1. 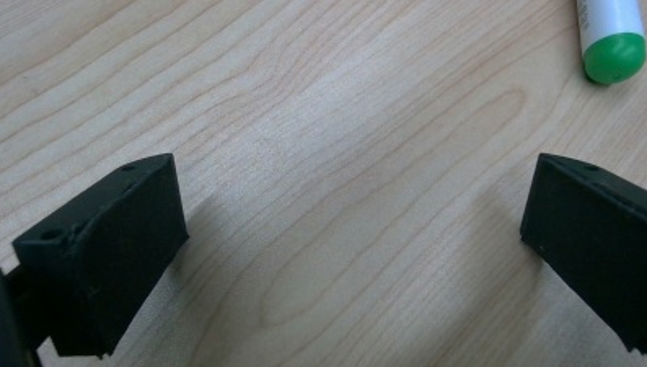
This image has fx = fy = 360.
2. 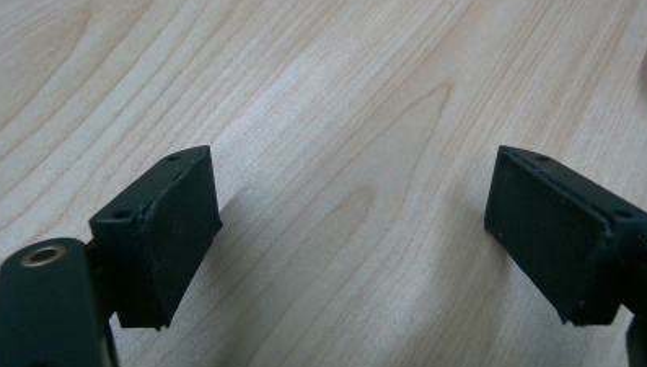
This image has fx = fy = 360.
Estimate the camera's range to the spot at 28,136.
approx. 113 millimeters
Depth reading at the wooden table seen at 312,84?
approx. 121 millimeters
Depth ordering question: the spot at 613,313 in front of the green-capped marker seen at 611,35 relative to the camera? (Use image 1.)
yep
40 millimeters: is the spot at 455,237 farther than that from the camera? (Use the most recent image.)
yep
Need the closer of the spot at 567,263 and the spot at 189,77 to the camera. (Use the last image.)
the spot at 567,263
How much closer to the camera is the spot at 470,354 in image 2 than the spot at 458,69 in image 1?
26 millimeters
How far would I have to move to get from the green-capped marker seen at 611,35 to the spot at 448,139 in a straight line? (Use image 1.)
approx. 58 millimeters
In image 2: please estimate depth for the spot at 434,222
approx. 103 millimeters
